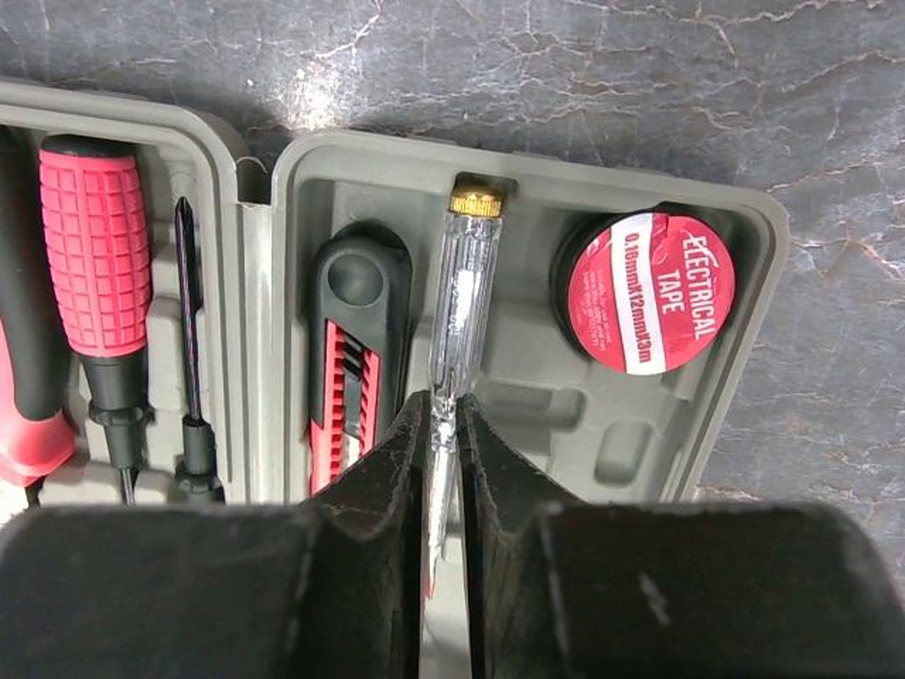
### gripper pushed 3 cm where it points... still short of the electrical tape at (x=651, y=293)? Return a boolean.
false

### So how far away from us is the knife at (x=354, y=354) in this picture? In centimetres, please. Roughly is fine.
15 cm

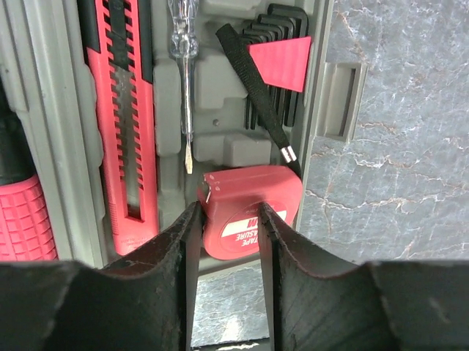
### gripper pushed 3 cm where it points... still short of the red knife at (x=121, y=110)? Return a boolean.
false

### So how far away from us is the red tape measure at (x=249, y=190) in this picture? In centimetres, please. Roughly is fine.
14 cm

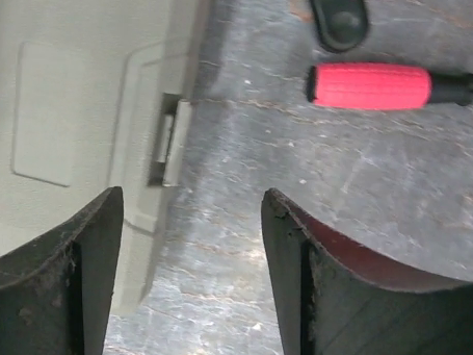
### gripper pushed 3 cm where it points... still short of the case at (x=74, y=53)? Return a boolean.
true

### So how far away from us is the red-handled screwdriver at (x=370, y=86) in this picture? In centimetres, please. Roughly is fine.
19 cm

